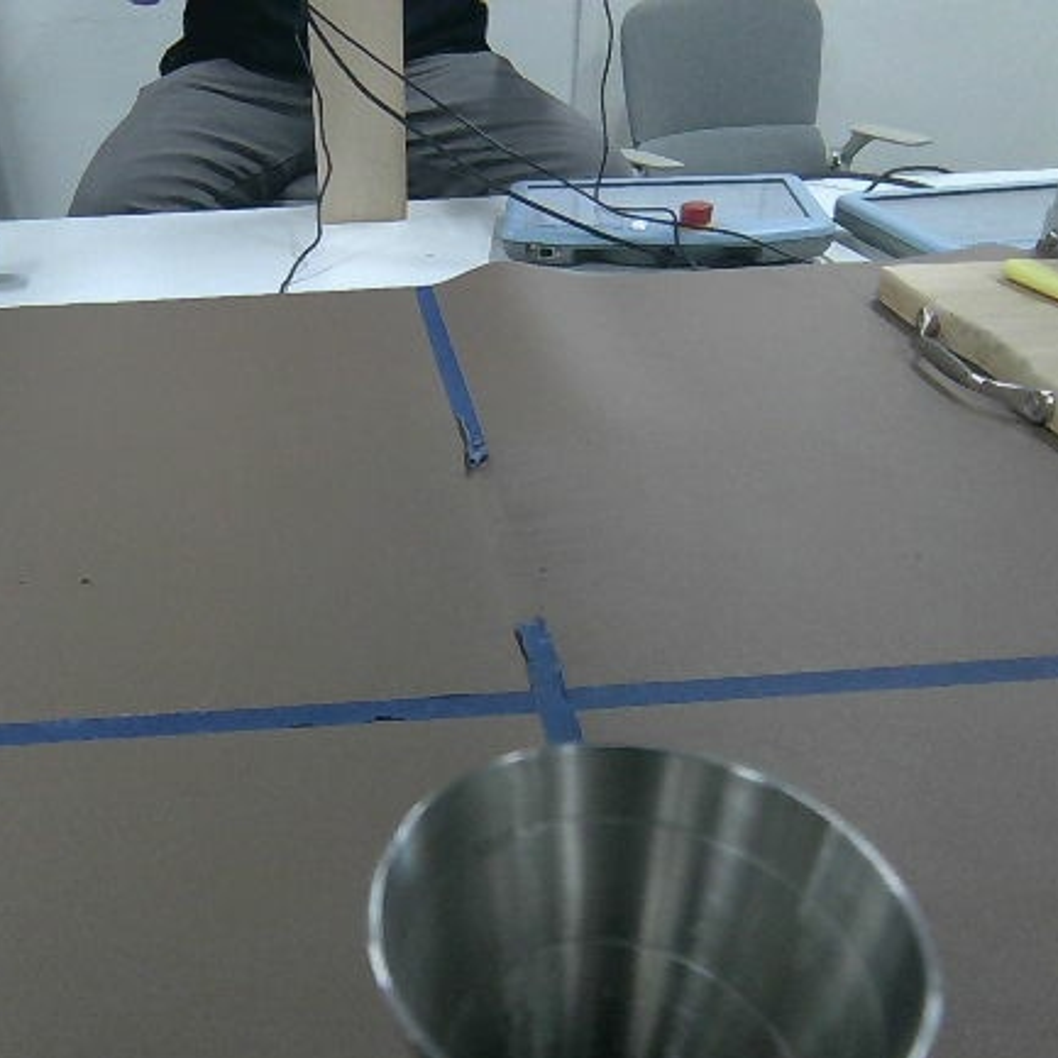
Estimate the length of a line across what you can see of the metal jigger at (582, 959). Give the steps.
True span ≈ 7.1 cm
Edge pixels: (372, 959), (934, 959)
Span in the image = 934 − 372 = 562 px
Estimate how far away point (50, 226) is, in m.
1.275
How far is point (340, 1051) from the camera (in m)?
0.227
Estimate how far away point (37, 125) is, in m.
2.308
